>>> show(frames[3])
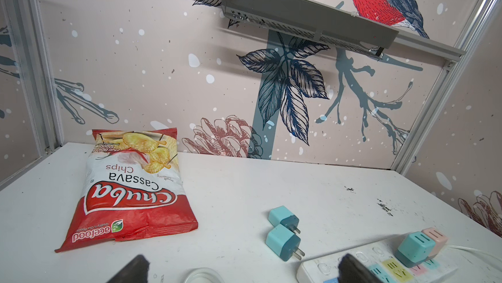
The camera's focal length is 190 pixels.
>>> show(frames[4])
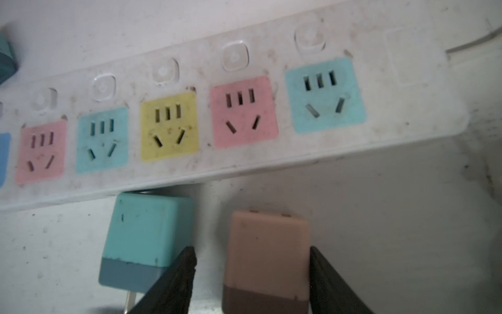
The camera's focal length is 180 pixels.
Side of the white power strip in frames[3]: right.
